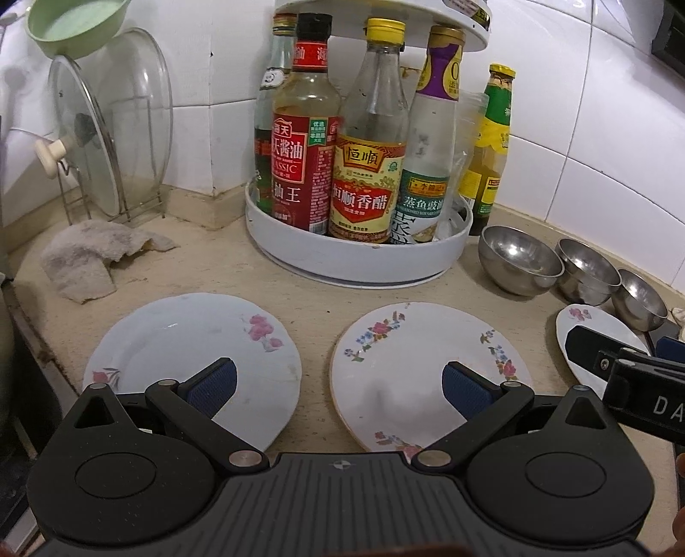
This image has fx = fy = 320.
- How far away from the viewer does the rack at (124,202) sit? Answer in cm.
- about 34.6 cm
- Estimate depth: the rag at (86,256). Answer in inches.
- about 10.8 in
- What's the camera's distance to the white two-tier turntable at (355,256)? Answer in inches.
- about 11.7 in
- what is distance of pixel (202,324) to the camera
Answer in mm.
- about 257 mm
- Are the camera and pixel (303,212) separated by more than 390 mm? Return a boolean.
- false
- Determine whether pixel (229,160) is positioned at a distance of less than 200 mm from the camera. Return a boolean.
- false
